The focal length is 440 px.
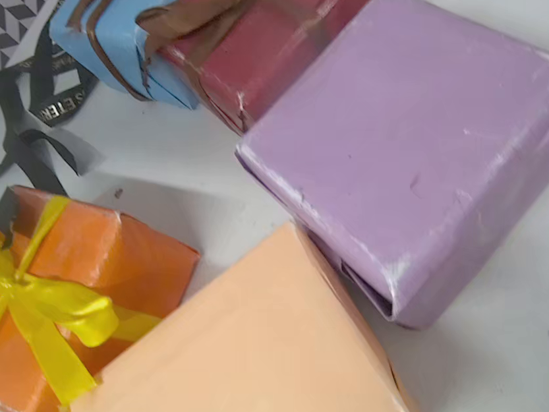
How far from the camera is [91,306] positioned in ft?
0.82

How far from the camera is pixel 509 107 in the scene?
206 mm

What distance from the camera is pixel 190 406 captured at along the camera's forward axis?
219 millimetres

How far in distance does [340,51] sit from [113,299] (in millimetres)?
195

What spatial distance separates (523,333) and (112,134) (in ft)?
1.28

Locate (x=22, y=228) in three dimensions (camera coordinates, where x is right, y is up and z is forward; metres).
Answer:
(-0.172, -0.016, 0.310)

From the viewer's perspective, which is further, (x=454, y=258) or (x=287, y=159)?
(x=287, y=159)

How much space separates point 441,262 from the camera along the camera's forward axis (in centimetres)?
19.8

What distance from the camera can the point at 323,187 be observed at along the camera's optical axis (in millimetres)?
225

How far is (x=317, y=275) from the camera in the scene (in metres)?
0.23

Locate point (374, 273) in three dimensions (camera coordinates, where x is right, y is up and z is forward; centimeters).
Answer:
(4.6, -3.0, 19.9)

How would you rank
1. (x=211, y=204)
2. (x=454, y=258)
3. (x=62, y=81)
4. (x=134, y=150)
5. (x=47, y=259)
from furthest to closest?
1. (x=62, y=81)
2. (x=134, y=150)
3. (x=211, y=204)
4. (x=47, y=259)
5. (x=454, y=258)

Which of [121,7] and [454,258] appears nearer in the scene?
[454,258]

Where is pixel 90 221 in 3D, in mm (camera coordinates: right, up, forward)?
(-116, -11, 287)

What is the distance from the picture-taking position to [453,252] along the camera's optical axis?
0.20m

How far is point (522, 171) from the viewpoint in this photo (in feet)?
0.69

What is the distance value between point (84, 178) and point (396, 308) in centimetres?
34.6

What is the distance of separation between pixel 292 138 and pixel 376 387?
12.8cm

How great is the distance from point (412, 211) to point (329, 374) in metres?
0.08

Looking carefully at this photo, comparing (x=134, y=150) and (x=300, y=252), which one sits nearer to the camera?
(x=300, y=252)

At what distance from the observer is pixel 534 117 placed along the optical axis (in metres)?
0.20

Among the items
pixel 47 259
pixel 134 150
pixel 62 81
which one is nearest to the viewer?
pixel 47 259

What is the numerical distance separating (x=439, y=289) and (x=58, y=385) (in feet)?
0.71
